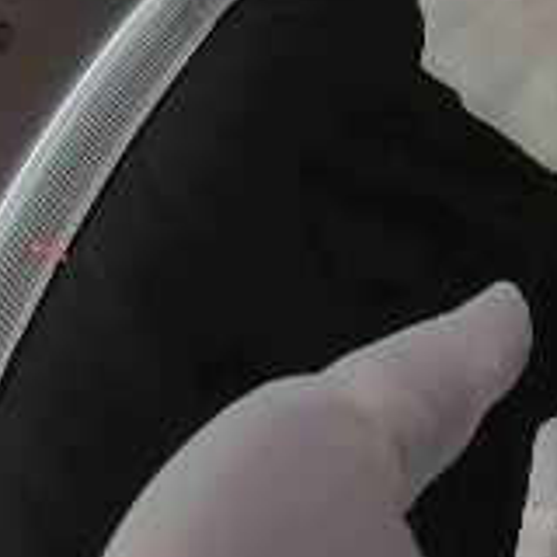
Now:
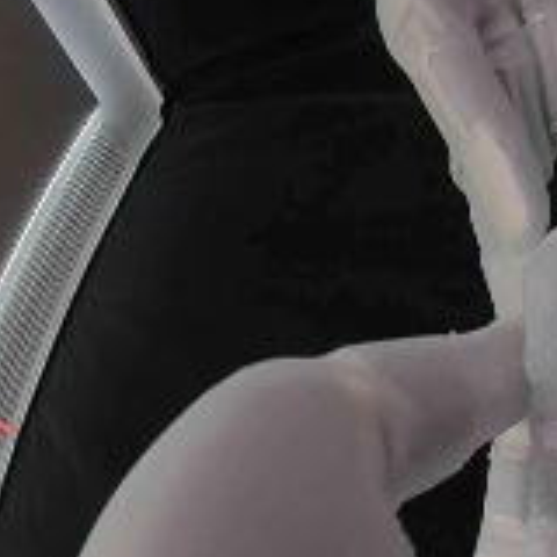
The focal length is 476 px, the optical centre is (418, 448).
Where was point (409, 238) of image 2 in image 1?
[468, 139]
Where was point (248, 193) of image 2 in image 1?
[317, 68]
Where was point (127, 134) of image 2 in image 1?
out of view
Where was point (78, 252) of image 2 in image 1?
[142, 97]
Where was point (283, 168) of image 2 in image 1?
[355, 51]
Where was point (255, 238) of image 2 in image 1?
[316, 111]
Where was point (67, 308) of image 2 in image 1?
[124, 149]
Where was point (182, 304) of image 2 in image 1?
[235, 161]
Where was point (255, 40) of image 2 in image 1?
out of view
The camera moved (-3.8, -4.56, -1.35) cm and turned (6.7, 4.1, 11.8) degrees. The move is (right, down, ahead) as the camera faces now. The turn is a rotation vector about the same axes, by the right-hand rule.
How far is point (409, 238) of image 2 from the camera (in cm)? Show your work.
In image 1: (468, 139)
Lens distortion: too large to triangulate
Estimated depth: about 90.7 cm
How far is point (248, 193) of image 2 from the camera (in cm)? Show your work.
In image 1: (317, 68)
Lens distortion: too large to triangulate
Estimated depth: about 110.8 cm
